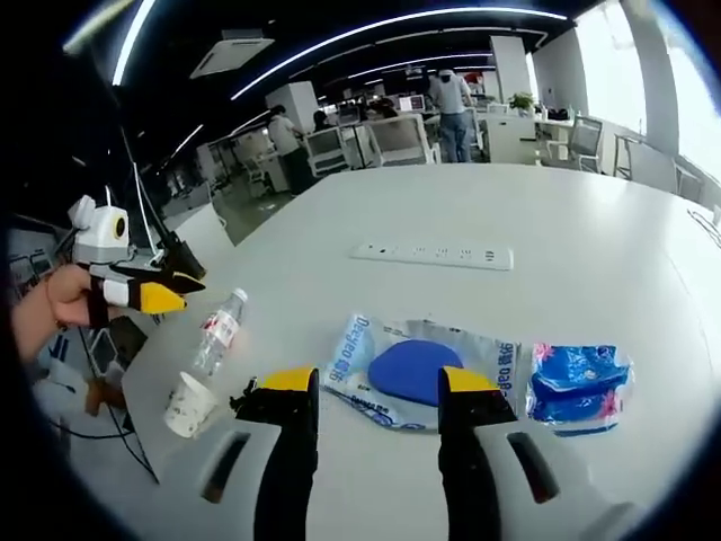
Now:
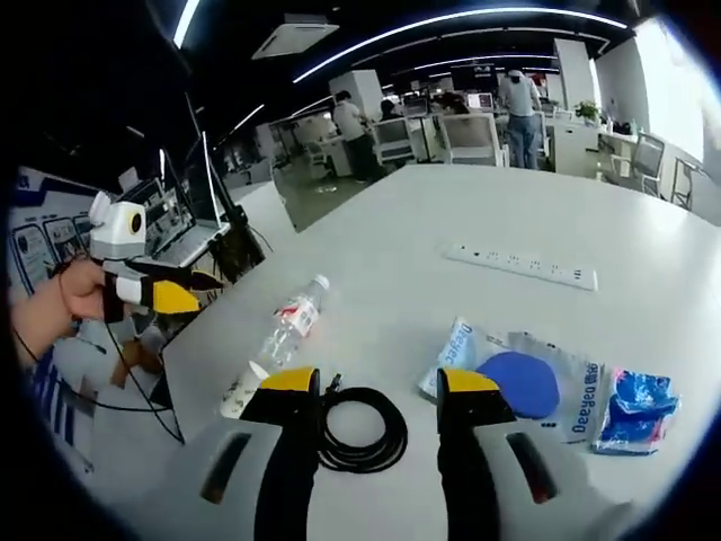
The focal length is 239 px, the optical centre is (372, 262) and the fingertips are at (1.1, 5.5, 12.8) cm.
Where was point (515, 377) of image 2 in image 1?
[415, 364]
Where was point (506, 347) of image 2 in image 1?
[406, 336]
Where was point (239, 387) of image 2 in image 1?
[174, 395]
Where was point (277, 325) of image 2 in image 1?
[203, 338]
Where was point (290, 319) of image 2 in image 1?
[213, 331]
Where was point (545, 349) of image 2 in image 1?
[448, 334]
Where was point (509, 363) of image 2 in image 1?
[409, 351]
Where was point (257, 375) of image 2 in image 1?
[188, 385]
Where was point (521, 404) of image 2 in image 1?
[421, 391]
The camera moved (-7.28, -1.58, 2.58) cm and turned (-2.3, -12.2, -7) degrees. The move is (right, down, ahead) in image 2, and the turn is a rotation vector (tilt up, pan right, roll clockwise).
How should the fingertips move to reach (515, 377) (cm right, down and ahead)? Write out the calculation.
In image 1: (415, 364)
Lens distortion: too large to triangulate
Depth by eye ≈ 20.4 cm
Right of the camera ≈ 15.6 cm
Down from the camera ≈ 12.5 cm
From the fingertips = (right, down, depth) - fingertips = (15.6, 12.5, 20.4) - (1.1, 5.5, 12.8) = (14.5, 7.0, 7.6) cm
Between the fingers? no
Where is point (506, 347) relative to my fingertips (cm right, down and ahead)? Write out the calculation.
In image 1: (406, 336)
Lens distortion: too large to triangulate
Depth by eye ≈ 23.9 cm
Right of the camera ≈ 16.0 cm
Down from the camera ≈ 10.2 cm
From the fingertips = (right, down, depth) - fingertips = (16.0, 10.2, 23.9) - (1.1, 5.5, 12.8) = (14.9, 4.7, 11.1) cm
Between the fingers? no
